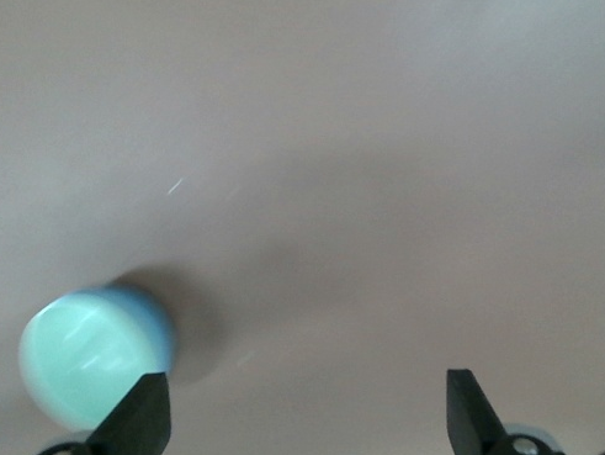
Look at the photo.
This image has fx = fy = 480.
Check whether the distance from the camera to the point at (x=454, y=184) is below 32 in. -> yes
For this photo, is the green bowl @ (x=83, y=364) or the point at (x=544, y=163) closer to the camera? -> I'd say the point at (x=544, y=163).
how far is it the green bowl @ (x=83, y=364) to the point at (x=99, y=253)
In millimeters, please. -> It comes to 112 mm.
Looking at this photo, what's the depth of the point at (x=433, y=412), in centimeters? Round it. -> The camera is 49 cm from the point at (x=433, y=412).
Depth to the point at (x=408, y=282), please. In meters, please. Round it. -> Roughly 0.46 m from the viewpoint.
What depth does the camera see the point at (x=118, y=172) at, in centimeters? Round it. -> It's 49 cm away.
